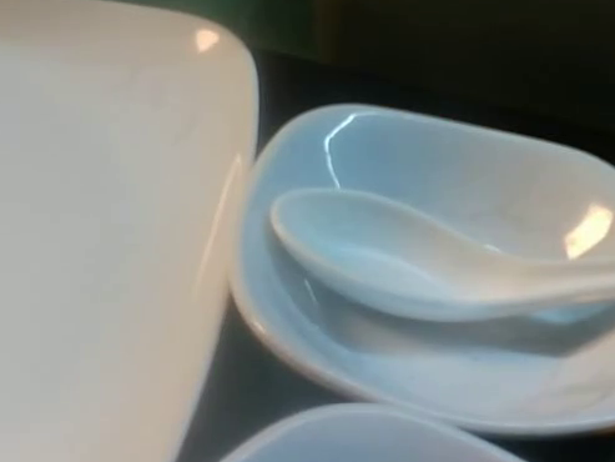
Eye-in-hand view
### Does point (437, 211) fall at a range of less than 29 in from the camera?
Yes

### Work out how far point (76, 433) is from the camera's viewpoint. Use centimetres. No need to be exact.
Somewhere near 28 cm.

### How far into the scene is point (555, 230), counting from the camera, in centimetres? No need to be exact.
Somewhere near 34 cm.

